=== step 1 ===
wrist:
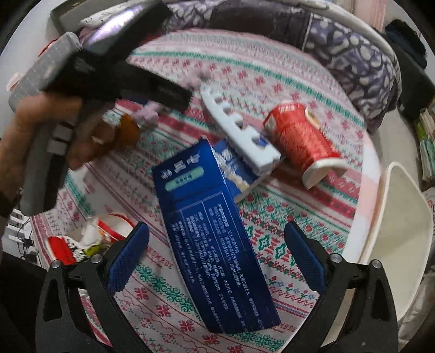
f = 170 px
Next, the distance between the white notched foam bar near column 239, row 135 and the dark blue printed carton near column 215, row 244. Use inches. 3.9 in
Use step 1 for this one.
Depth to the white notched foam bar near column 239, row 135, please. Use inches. 6.0 in
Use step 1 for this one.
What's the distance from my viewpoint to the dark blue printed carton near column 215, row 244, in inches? 4.2 in
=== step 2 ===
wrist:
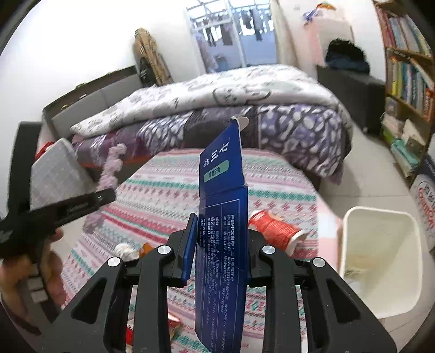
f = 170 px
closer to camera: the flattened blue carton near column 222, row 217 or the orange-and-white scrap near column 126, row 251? the flattened blue carton
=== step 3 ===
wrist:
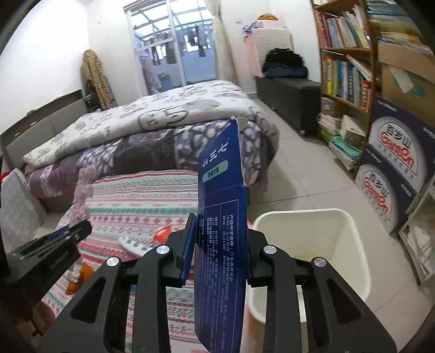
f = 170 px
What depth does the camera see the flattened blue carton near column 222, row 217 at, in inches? 3.6 in
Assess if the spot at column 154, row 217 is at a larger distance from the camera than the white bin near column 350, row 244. yes
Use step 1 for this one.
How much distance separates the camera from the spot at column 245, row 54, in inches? 9.9 in
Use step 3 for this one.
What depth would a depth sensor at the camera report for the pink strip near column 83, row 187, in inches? 6.8 in
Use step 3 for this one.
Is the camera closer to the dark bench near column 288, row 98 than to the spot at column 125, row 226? no
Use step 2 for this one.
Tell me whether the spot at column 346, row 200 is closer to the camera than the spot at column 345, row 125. no
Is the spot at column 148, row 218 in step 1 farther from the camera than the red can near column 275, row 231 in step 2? no
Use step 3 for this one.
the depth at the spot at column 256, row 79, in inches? 79.8 in
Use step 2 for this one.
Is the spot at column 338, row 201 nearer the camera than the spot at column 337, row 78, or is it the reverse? the spot at column 338, row 201
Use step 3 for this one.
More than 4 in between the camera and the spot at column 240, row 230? no
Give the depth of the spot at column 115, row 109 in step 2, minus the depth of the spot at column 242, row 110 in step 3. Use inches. 33.4 in
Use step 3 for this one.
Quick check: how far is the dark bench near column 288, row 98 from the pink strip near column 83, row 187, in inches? 54.2 in
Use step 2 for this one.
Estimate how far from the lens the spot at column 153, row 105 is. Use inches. 28.6 in
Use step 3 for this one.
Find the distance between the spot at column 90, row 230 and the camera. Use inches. 5.8 in
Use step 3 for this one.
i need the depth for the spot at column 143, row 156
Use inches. 21.3 in
